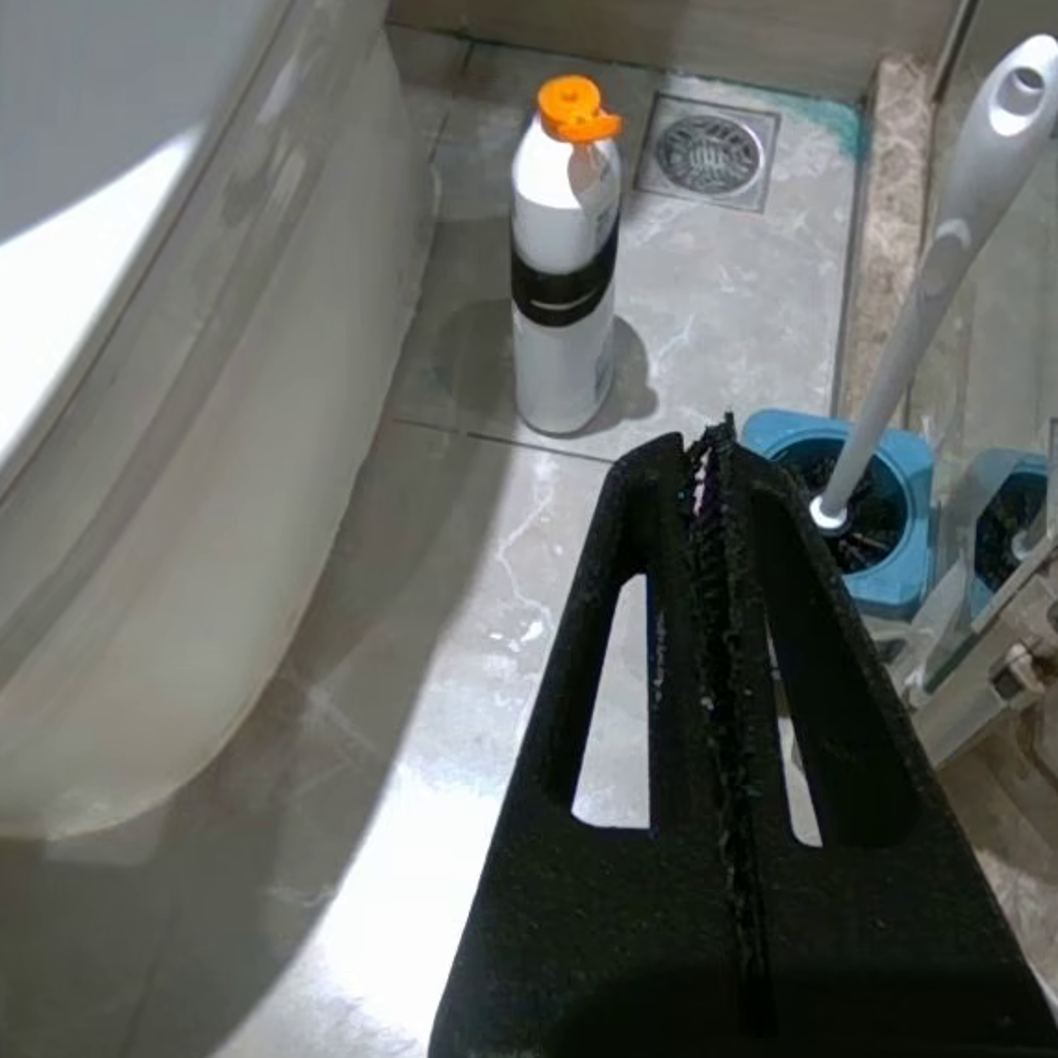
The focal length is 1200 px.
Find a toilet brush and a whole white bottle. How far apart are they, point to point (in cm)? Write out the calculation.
Toilet brush: at (862, 466), depth ≈ 55.2 cm
Whole white bottle: at (566, 160), depth ≈ 57.2 cm
Gap in the image plane ≈ 20.1 cm
Depth gap = 57.2 - 55.2 = 2.0 cm
Total distance = √(gap in the image plane² + depth gap²) = √(20.1² + 2.0²) = 20.2 cm
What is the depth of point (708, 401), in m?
0.791
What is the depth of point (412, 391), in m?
0.793
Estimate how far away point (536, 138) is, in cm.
57.5
